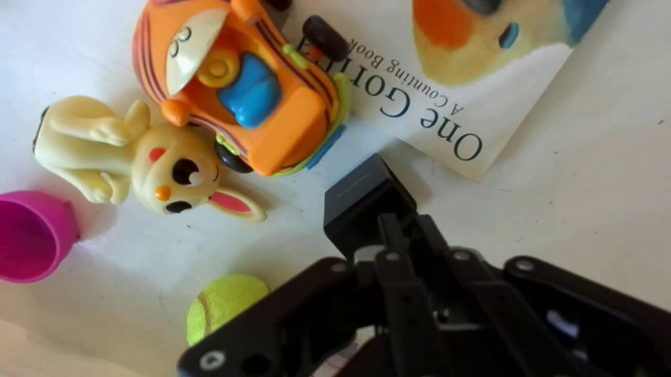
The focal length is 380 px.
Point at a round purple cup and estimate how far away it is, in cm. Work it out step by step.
Location: (65, 220)
Endpoints: (40, 191), (40, 280)
Apparent span = 280 - 191 = 89 px
Physical span ≈ 5.6 cm
Distance = focal length · physical span / apparent span = 380 · 5.6 / 89 = 23.9 cm
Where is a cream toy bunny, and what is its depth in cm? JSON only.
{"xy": [142, 162], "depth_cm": 21.4}
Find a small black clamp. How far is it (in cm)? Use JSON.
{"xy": [361, 194], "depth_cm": 21.1}
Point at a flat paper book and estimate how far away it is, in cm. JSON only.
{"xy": [451, 68], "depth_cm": 23.0}
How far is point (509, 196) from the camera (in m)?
0.270
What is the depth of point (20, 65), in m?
0.236
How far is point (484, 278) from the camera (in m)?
0.113
